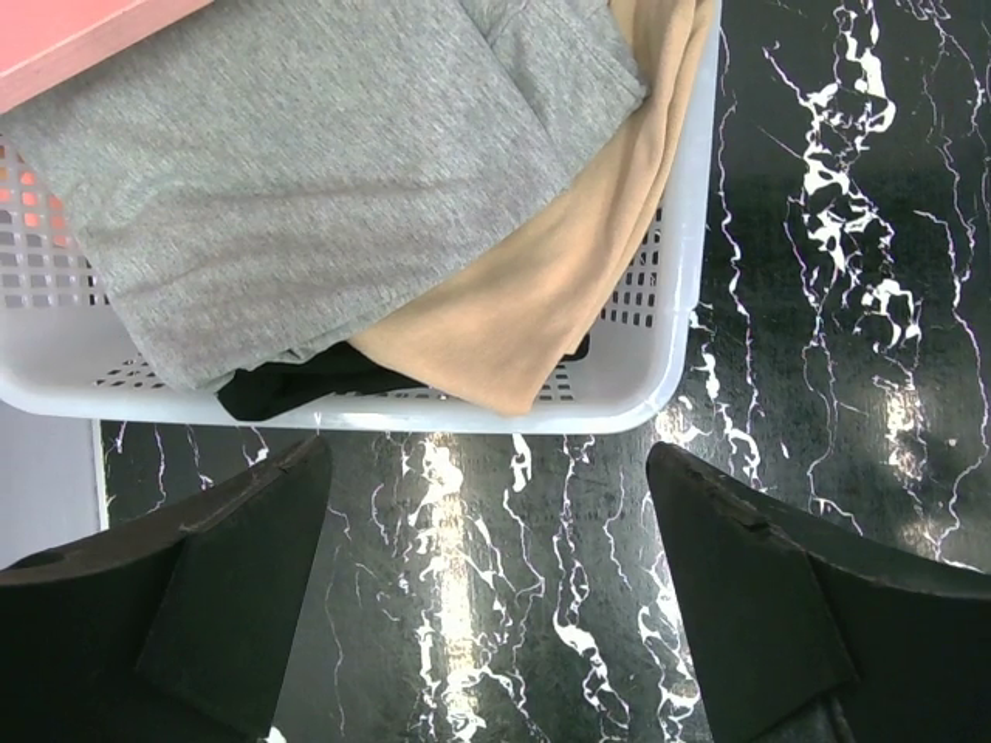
Q: Horizontally, is the gripper on the left of the white lattice basket at pixel x=651, y=372?
A: yes
Q: Which sideways move, left or right, lines the gripper up with the light heather grey t-shirt at pixel x=294, y=171?
A: left
Q: quick one: does the light heather grey t-shirt at pixel x=294, y=171 move right or left to get to the tan-beige t-shirt at pixel x=542, y=294?
A: right
Q: In this photo, which way must the tan-beige t-shirt at pixel x=542, y=294 travel vertically to reach the light heather grey t-shirt at pixel x=294, y=171: up or down?
A: up
Q: Starting at the white lattice basket at pixel x=651, y=372 in the picture, would you move down or up to reach the light heather grey t-shirt at pixel x=294, y=171?
A: up
